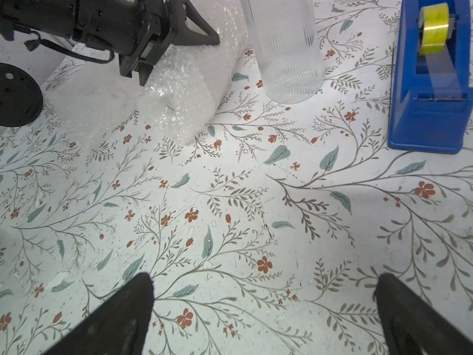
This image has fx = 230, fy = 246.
How far would the fingers have to move in a straight line to touch the bubble wrap near column 190, row 77 in cm? Digits only.

25.3

Robot, how far forward along the gripper's pointing direction is the blue tape dispenser near column 432, row 100 from your fingertips in cm? Digits only.

12.4

how to center the jaws on the blue tape dispenser near column 432, row 100? left or right, up or down, how much
Use cm. Digits only. Use signs: + is right and up.

[13.3, 4.2]

